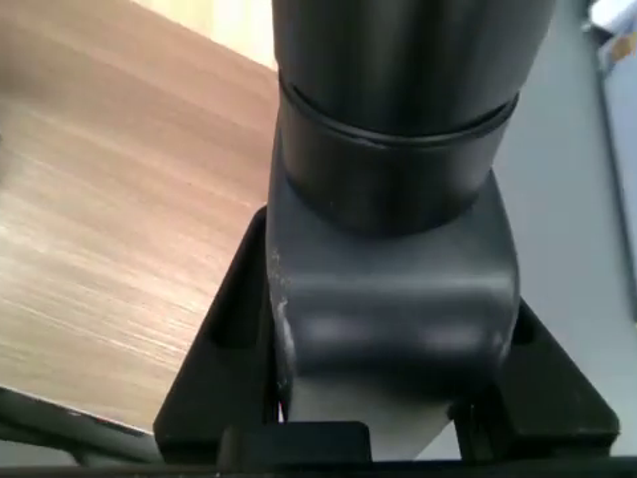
Q: the depth at the point at 226,156? Answer in m. Number only.
A: 0.561
Q: How far do you reckon the point at 226,156 is from the point at 194,288? Answer in m. Number only.
A: 0.186
Q: Going by depth from the camera, is the point at 211,52 the nearer one relative to the point at 159,247?
A: no
Q: Could you estimate how far the point at 194,288 is from the camera? Answer in m. Number only.
A: 0.468
Q: How far is the point at 52,88 from where the picture was taken? Answer in m. Number only.
A: 0.513
Q: I want to know how far the point at 94,230 is from the camera. Answer in m. Number only.
A: 0.460
Q: what is distance of the point at 163,323 to the camera
Answer in m. Number only.
A: 0.443
